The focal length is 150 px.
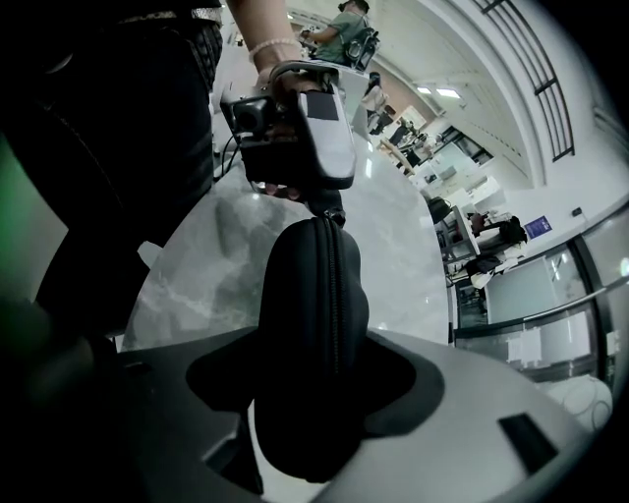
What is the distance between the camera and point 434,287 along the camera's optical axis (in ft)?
1.203

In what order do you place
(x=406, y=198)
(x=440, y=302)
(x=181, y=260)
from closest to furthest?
(x=181, y=260)
(x=440, y=302)
(x=406, y=198)

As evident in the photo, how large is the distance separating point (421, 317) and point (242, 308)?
14.41 inches

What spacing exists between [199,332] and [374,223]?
354 millimetres

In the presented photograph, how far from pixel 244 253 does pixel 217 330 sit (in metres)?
0.092

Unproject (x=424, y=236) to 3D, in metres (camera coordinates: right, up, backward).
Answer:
(0.382, 0.069, -0.442)

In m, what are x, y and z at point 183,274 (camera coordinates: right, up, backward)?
(-0.143, -0.020, -0.131)

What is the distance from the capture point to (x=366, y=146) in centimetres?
49.8

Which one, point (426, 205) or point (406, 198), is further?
point (426, 205)

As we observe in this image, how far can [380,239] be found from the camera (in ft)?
0.995

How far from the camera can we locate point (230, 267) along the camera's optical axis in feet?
0.522

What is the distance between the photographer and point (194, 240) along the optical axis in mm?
148

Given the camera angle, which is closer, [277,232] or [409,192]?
[277,232]

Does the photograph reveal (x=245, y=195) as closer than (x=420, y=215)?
Yes

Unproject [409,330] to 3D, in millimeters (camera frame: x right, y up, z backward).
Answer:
(196, -152, -254)

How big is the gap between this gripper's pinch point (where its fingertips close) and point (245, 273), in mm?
99

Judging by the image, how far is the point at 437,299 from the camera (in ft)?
1.166

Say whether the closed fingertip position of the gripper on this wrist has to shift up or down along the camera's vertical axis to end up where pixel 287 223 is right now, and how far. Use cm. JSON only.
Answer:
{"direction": "up", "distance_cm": 10.1}

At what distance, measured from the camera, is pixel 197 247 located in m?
0.148

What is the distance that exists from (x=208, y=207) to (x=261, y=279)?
12.0 cm

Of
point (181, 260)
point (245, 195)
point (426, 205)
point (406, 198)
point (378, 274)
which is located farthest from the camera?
point (426, 205)

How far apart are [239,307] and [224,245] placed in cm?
7.7

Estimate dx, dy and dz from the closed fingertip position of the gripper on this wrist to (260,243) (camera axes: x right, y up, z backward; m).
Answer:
(-0.061, 0.070, -0.079)

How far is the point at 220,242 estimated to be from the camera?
0.163 meters

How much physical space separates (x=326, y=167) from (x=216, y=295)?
164 mm

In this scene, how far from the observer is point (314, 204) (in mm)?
140

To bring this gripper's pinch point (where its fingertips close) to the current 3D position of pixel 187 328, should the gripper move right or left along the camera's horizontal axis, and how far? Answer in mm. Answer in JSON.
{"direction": "left", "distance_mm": 122}
